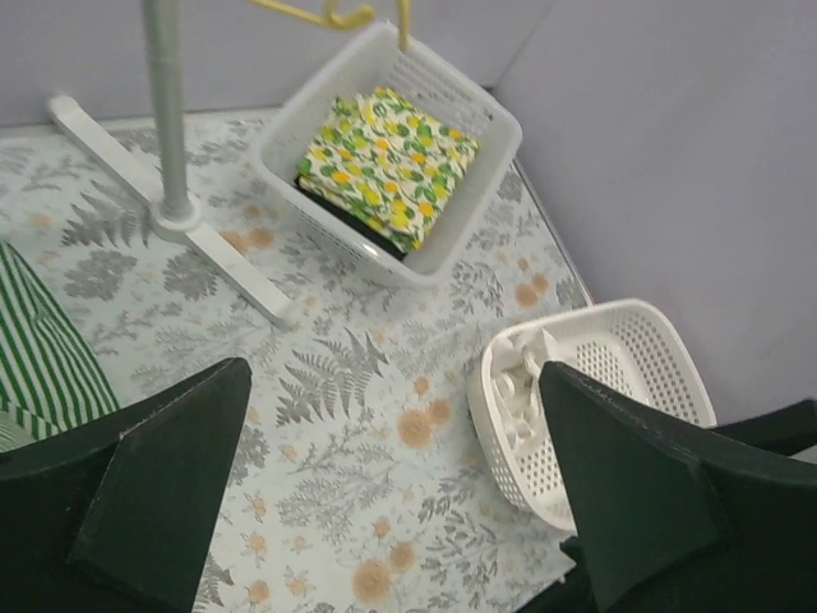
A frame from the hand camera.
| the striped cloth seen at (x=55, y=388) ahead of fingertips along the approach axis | 14.6 cm |
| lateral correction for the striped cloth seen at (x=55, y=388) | 30.6 cm left |
